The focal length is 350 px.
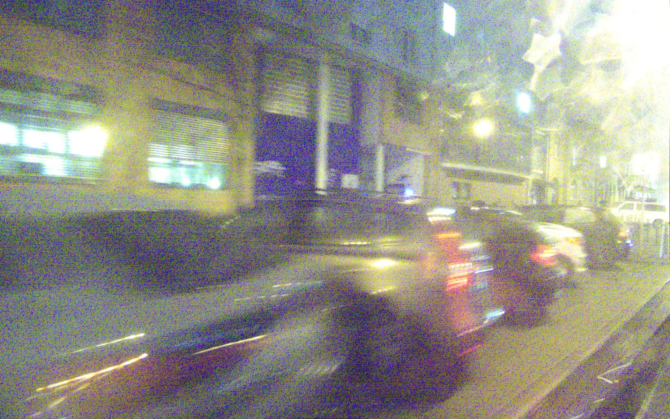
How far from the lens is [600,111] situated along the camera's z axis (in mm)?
39844

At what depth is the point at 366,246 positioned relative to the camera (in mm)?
4694

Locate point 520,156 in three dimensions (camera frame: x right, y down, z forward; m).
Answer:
(13.21, -3.28, 24.15)

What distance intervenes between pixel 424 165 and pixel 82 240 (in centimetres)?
1867

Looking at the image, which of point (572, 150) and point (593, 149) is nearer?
point (572, 150)

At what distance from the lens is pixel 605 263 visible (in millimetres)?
8241

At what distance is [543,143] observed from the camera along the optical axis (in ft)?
99.1

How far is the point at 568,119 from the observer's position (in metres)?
33.0

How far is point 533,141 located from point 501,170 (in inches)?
242

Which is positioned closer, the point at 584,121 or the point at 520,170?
the point at 520,170

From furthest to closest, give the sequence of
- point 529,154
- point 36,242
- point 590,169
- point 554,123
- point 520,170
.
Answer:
point 590,169 → point 554,123 → point 529,154 → point 520,170 → point 36,242

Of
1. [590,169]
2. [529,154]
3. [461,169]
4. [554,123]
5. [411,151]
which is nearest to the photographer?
[411,151]

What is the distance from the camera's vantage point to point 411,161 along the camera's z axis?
64.6 ft

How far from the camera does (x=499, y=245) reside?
4601 mm

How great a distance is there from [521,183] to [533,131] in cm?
382

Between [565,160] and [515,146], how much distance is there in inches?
532

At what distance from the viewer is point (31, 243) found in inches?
57.4

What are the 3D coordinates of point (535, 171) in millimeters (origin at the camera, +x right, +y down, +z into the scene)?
(16439, -2659, 27856)

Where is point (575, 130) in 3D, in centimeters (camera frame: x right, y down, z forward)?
(2335, -685, 3305)

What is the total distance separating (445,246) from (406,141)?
14.4 m

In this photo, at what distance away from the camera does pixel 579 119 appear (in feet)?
113

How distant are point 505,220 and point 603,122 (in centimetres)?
4737

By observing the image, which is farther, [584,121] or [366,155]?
[584,121]
